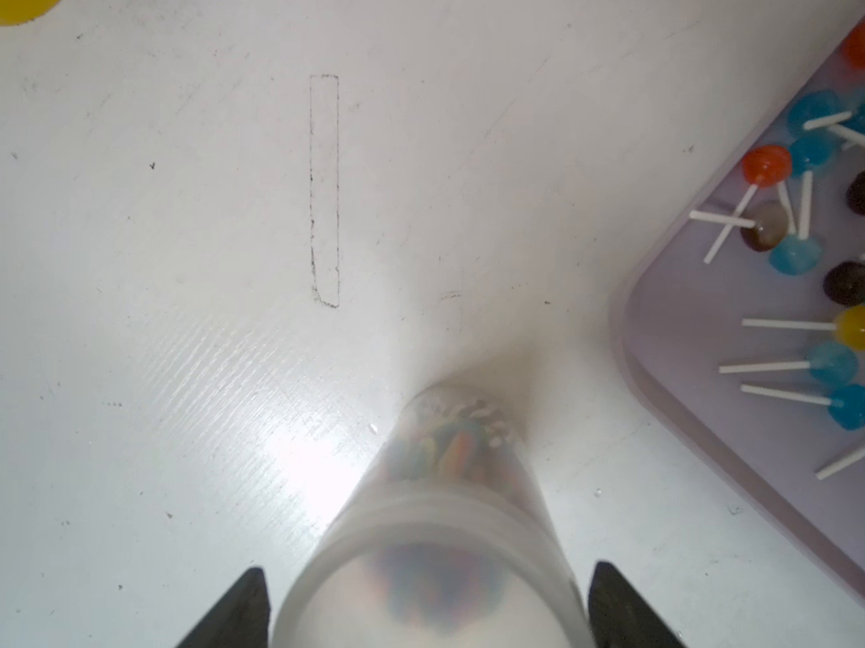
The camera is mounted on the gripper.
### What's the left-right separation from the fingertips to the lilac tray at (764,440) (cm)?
right by 13

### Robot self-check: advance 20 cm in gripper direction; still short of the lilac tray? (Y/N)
N

